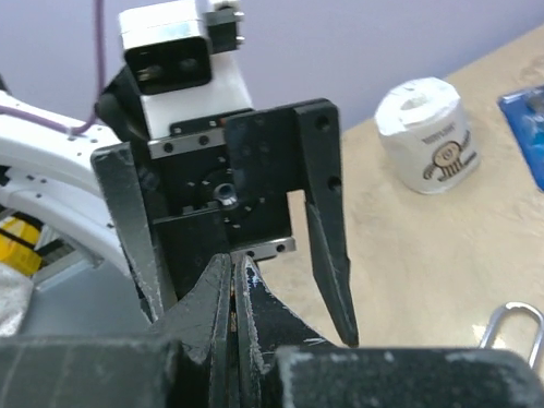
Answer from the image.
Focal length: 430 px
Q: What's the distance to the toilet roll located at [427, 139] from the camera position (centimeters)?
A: The camera is 51.6 cm from the toilet roll located at [427, 139].
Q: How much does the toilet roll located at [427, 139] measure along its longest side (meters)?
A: Around 0.152 m, longest side.
